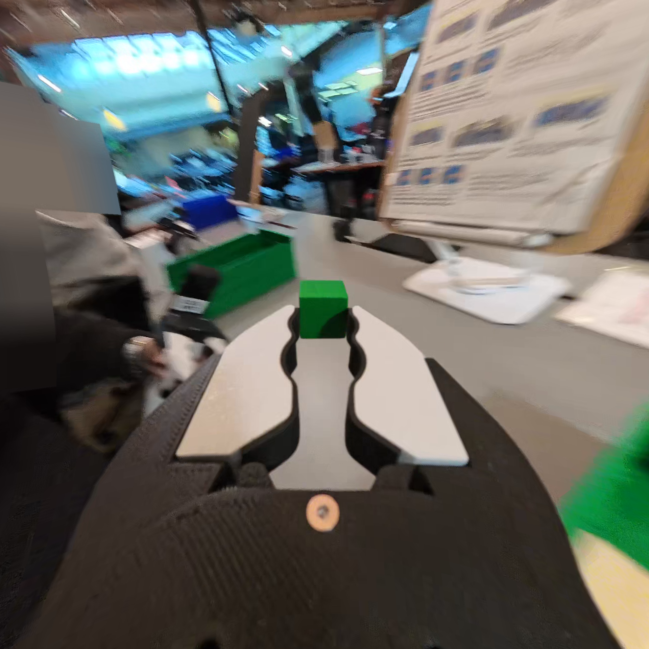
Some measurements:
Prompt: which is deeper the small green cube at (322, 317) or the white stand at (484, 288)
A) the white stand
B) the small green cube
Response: A

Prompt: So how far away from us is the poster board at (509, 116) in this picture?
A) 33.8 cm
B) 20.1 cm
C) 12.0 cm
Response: A

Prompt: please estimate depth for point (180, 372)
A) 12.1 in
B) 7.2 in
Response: A

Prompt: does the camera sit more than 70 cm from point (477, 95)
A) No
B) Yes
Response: A

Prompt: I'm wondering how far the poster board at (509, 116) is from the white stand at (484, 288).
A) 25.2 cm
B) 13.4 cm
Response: A

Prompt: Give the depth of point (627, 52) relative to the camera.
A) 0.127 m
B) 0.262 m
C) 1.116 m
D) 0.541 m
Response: B

